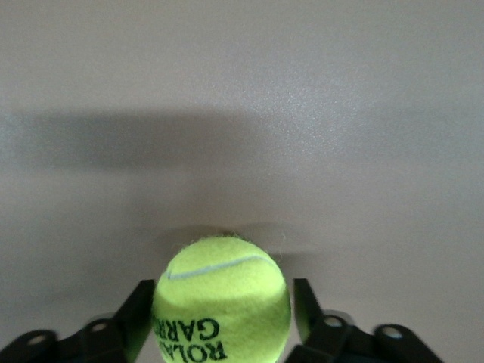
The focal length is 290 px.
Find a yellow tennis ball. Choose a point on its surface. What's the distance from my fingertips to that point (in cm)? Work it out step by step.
Where the fingertips would meet: pixel (224, 289), depth ~ 16.4 cm
Yellow tennis ball: pixel (222, 305), depth ~ 11.5 cm
Ahead = object depth - fingertip depth = 11.5 - 16.4 = -4.9 cm
Right of the fingertips ~ 0.2 cm
Down from the fingertips ~ -1.1 cm
Total distance = sqrt(ahead**2 + right**2 + down**2) = sqrt((-4.9)**2 + 0.2**2 + (-1.1)**2) = 5.0 cm
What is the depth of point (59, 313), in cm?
17.0
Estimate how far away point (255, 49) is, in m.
0.152
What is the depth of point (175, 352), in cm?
11.6
